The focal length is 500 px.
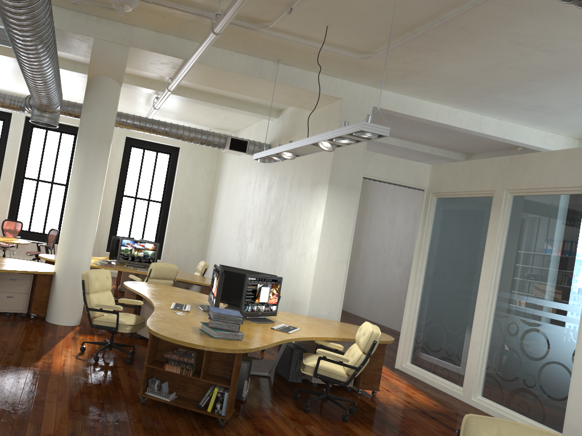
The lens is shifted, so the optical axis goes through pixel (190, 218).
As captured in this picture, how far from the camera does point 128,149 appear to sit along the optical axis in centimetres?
1431

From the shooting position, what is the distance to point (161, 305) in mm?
6036

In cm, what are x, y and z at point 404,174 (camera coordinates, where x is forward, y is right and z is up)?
(824, 350, 71)

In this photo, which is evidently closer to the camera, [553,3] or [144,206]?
[553,3]

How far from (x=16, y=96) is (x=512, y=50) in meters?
8.48

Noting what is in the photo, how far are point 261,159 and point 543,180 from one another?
3547 mm

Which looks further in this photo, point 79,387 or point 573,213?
point 573,213

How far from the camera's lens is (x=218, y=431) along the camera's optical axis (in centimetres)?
441

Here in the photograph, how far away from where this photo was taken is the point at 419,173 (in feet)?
27.2

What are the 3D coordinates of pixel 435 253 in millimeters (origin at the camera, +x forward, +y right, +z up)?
(8030, 3900, -566)

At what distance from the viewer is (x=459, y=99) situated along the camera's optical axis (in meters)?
7.98

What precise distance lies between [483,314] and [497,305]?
0.21 m

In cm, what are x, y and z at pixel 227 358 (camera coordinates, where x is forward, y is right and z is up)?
(478, 35, -133)

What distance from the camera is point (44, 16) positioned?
188 inches

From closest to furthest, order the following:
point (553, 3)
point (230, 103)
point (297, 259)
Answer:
point (553, 3)
point (297, 259)
point (230, 103)

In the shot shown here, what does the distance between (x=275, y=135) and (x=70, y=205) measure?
4991 mm

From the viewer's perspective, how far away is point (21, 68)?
6.60m

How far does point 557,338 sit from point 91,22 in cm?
712

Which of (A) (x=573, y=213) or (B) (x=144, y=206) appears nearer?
(A) (x=573, y=213)

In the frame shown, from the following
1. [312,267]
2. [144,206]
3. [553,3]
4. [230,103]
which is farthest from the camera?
[144,206]

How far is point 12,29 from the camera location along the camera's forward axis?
4.89 m

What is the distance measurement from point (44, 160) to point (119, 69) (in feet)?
44.7

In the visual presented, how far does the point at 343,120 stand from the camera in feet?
26.2
